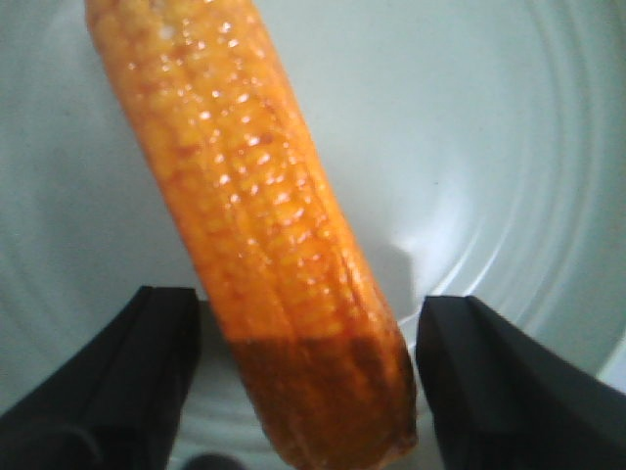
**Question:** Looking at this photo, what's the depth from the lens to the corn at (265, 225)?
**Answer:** About 3.8 in.

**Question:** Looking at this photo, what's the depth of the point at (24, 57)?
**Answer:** About 4.7 in.

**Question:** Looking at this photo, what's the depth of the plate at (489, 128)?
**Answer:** About 5.5 in.

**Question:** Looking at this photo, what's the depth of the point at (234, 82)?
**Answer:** About 3.8 in.

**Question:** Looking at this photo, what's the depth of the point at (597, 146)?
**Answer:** About 5.2 in.

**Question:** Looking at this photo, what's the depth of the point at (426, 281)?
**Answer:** About 5.6 in.

